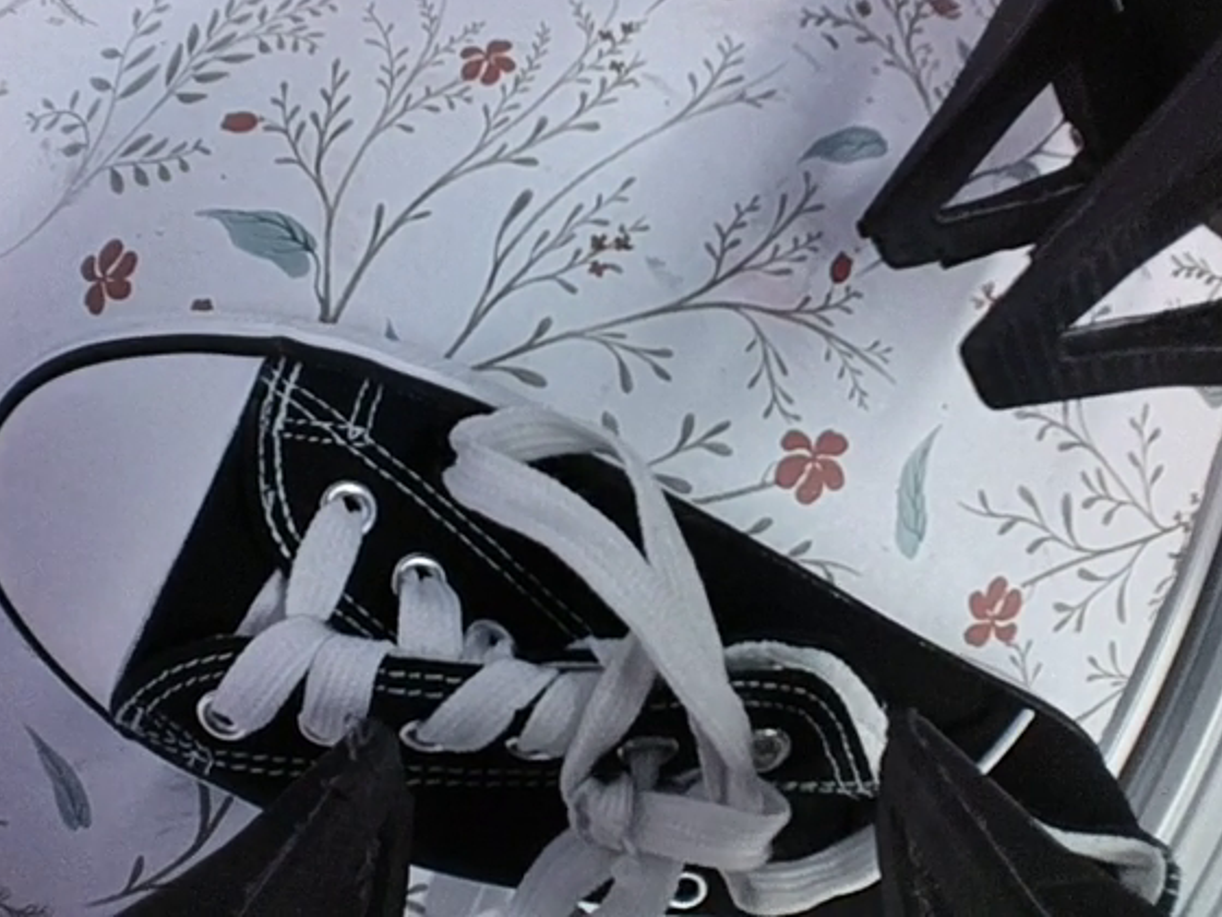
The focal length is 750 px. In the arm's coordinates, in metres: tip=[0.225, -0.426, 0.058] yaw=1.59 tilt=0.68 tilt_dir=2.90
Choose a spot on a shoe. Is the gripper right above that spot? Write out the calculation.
Shoe: pixel (265, 536)
Going straight down, the gripper lands at: (630, 743)
Gap right in the image ~ -0.057 m
Gap up in the image ~ 0.029 m
Image right, in the arm's axes = (cos(yaw), sin(yaw)) = (cos(1.59), sin(1.59)) = (-0.019, 1.000)
Image up, in the arm's axes = (-sin(yaw), cos(yaw)) = (-1.000, -0.019)
Move = gap right * image right + gap up * image up = -0.057 * (-0.019, 1.000) + 0.029 * (-1.000, -0.019) = (-0.028, -0.058) m
Goal = tip + move = (0.225, -0.426) + (-0.028, -0.058) = (0.197, -0.484) m
Distance to move = sqrt((-0.028)**2 + (-0.058)**2) = 0.064 m
Lined up (within 0.02 m)? 0.064 >= 0.02, so no
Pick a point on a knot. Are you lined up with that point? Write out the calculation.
Knot: pixel (605, 806)
Going straight down, the gripper lands at: (630, 743)
Gap right in the image ~ -0.004 m
Gap up in the image ~ -0.010 m
Image right, in the arm's axes = (cos(yaw), sin(yaw)) = (cos(1.59), sin(1.59)) = (-0.019, 1.000)
Image up, in the arm's axes = (-sin(yaw), cos(yaw)) = (-1.000, -0.019)
Move = gap right * image right + gap up * image up = -0.004 * (-0.019, 1.000) + (-0.010) * (-1.000, -0.019) = (0.010, -0.004) m
Goal = tip + move = (0.225, -0.426) + (0.010, -0.004) = (0.235, -0.430) m
Distance to move = sqrt(0.010**2 + (-0.004)**2) = 0.011 m
Lined up (within 0.02 m)? 0.011 < 0.02, so yes
